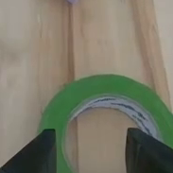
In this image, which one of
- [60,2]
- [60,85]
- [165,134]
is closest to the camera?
[165,134]

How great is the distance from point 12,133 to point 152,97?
0.408ft

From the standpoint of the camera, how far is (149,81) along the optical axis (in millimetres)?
308

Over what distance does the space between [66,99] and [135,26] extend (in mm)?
126

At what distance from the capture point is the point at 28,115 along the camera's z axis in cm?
26.8

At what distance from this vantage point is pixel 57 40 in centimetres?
30.5

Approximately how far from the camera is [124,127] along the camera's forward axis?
0.283m

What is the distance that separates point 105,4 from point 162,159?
0.277 m

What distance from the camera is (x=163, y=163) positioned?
0.253ft

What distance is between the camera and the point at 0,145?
0.252 meters

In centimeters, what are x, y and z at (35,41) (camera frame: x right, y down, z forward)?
(-5.1, -4.4, 29.9)

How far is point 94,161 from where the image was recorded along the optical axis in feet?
0.867

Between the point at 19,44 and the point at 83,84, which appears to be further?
the point at 19,44

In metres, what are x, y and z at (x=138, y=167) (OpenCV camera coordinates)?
(0.015, 0.024, 0.092)

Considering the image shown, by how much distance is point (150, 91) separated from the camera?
273 mm

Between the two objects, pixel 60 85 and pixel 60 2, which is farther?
pixel 60 2

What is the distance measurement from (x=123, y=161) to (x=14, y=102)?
0.356 ft

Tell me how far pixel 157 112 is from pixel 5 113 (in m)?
0.131

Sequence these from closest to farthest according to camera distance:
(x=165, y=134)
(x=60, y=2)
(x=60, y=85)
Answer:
(x=165, y=134), (x=60, y=85), (x=60, y=2)

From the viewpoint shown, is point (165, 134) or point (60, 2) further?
point (60, 2)

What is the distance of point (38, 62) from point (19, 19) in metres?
0.052

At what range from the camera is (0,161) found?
0.811 feet

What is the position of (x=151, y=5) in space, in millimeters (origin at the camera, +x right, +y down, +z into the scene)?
(72, -90, 348)
